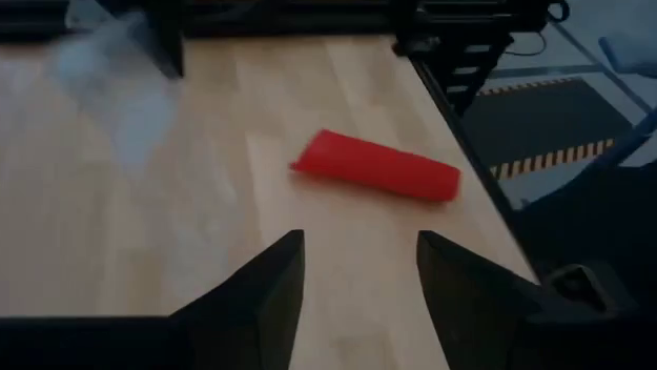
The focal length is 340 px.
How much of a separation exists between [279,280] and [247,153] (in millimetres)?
304

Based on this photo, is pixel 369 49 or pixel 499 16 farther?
pixel 499 16

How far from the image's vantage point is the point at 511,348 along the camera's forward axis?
0.197 feet

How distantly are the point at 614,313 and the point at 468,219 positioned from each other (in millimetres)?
135

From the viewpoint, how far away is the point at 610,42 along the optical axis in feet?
1.913

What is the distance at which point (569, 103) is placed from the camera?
181.3cm

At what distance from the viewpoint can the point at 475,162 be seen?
0.395m

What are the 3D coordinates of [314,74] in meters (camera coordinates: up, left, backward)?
(0.147, 0.018, -0.451)

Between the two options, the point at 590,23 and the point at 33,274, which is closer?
the point at 33,274

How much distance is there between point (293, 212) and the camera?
1.077ft

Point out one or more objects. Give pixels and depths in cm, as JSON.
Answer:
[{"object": "bandage", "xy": [375, 168], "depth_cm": 33.3}]

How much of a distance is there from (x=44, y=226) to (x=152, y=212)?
86 millimetres

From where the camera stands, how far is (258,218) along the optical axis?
32.1 centimetres

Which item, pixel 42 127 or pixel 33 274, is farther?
pixel 42 127

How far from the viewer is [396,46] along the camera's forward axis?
1.663ft

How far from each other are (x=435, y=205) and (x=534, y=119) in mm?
1676

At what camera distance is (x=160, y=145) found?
1.161 ft

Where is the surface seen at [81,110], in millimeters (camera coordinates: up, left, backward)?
(80, 267, -367)
